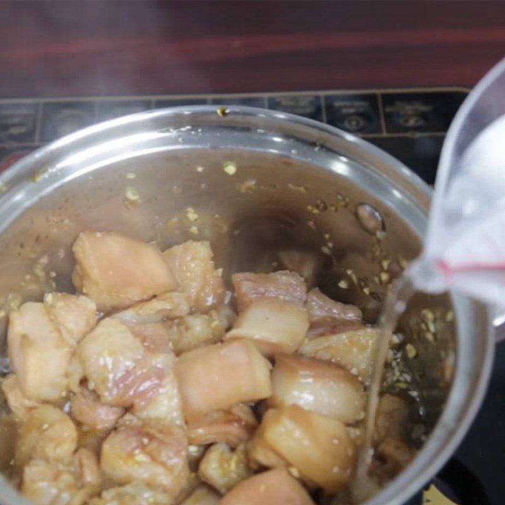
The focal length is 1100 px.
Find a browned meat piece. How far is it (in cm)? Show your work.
Pixel: (312, 451)
Opposite edges: (259, 428), (353, 466)
Size in pixels = √((353 - 259)² + (466 - 428)²) = 101 px
Actual size ≈ 3.7 cm
Distance from the camera = focal length × actual size / size in pixels = 1100 × 3.7 / 101 = 40.3 cm
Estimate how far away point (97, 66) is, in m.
0.56
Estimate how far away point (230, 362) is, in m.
0.41
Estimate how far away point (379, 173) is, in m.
0.42
